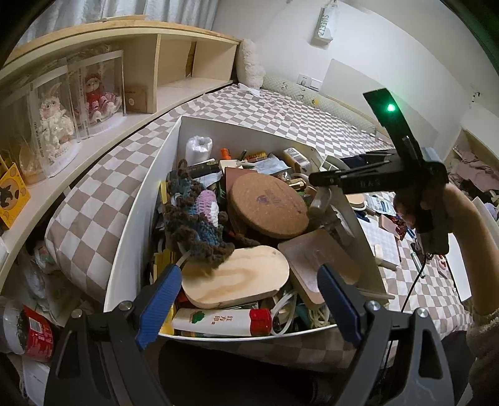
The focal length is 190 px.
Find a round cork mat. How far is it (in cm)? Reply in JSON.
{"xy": [268, 205], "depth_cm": 20.7}
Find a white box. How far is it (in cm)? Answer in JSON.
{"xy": [137, 215], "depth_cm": 15.5}
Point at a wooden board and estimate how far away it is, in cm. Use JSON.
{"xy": [237, 279], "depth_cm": 14.3}
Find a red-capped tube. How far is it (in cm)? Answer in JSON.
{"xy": [221, 322], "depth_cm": 12.4}
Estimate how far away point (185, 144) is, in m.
0.305
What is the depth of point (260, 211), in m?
0.198
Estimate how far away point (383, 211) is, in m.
0.441
